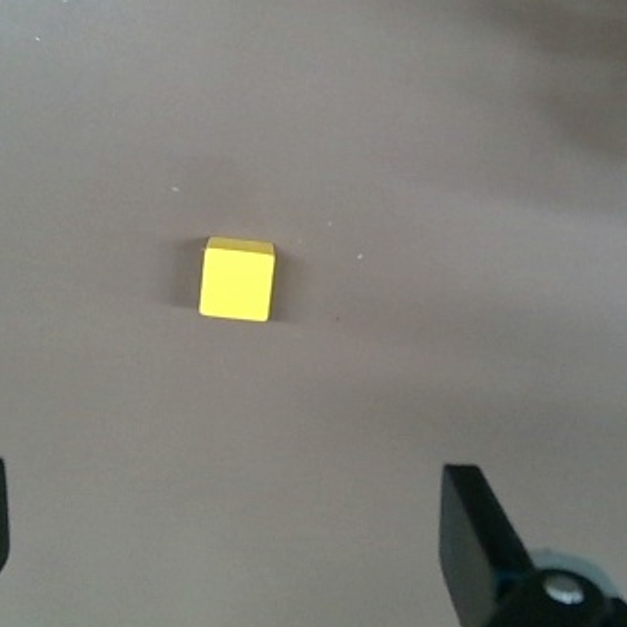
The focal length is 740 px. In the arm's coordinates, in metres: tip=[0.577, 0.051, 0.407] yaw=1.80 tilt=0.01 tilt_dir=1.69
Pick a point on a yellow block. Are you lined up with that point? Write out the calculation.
Yellow block: pixel (239, 266)
Where the gripper would land: (253, 227)
Gap right in the image ≈ -0.010 m
Gap up in the image ≈ -0.020 m
Image right, in the arm's axes = (cos(yaw), sin(yaw)) = (cos(1.80), sin(1.80)) = (-0.227, 0.974)
Image up, in the arm's axes = (-sin(yaw), cos(yaw)) = (-0.974, -0.227)
Move = gap right × image right + gap up × image up = -0.010 × (-0.227, 0.974) + (-0.020) × (-0.974, -0.227) = (0.022, -0.005) m
New position = tip + move = (0.577, 0.051) + (0.022, -0.005) = (0.599, 0.046) m
Distance to move = √(0.022² + (-0.005)²) = 0.023 m
Lined up (within 0.02 m)? 0.023 ≥ 0.02, so no
